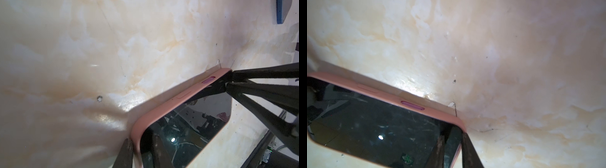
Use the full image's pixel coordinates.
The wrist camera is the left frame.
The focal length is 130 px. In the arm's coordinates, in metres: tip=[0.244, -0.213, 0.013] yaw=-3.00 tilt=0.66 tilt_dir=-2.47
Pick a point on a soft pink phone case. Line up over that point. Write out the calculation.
Soft pink phone case: pixel (154, 115)
Where the gripper would land: (140, 146)
Error right in the image ~ 0.012 m
Error up in the image ~ 0.020 m
Image right, in the arm's axes = (cos(yaw), sin(yaw)) = (cos(-3.00), sin(-3.00)) = (-0.990, -0.141)
Image up, in the arm's axes = (-sin(yaw), cos(yaw)) = (0.141, -0.990)
Move = error right * image right + error up * image up = 0.012 * (-0.990, -0.141) + 0.020 * (0.141, -0.990) = (-0.009, -0.021) m
New position = tip + move = (0.244, -0.213) + (-0.009, -0.021) = (0.235, -0.234) m
Distance to move = sqrt((-0.009)**2 + (-0.021)**2) = 0.023 m
Already lined up (within 0.02 m)? 0.023 >= 0.02, so no
